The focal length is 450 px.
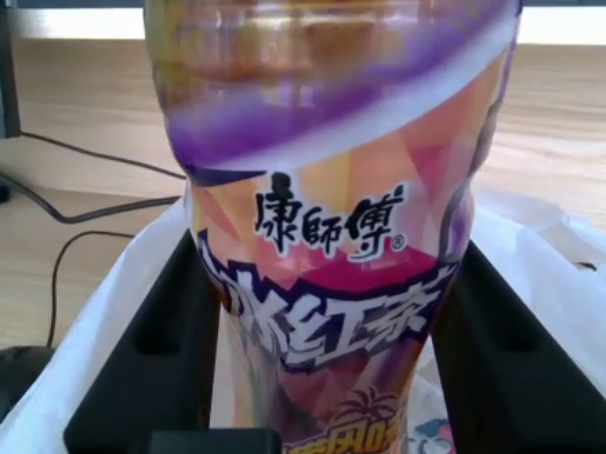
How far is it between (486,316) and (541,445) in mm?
30

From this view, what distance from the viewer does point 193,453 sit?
61 mm

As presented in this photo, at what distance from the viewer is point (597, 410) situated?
72 millimetres

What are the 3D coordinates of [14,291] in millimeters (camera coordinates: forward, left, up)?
(308, 202, -45)

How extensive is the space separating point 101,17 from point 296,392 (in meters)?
0.290

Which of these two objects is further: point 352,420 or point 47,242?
point 47,242

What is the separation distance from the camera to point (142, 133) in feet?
1.415

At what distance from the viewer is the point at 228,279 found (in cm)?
8.7

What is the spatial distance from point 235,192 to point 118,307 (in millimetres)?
79

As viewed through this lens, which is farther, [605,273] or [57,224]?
[57,224]

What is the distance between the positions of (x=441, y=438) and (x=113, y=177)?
38.1cm

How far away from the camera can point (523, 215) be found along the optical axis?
0.796 ft

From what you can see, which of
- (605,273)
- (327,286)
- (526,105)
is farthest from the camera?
(526,105)

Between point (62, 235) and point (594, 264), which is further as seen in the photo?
point (62, 235)

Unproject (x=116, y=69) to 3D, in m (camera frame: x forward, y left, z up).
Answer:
(0.409, 0.170, 0.143)

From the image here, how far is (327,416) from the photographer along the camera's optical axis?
10.3cm

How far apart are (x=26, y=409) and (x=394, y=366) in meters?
0.092

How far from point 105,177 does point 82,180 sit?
1.07 inches

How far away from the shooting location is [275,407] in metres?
0.102

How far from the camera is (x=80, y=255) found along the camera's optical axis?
1.152 feet

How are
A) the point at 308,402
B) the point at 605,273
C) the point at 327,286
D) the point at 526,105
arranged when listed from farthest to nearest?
the point at 526,105 > the point at 605,273 > the point at 308,402 > the point at 327,286

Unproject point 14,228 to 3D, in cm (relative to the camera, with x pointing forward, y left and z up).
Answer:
(39.4, 25.7, -0.1)

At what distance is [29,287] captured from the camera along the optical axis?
31.2 cm
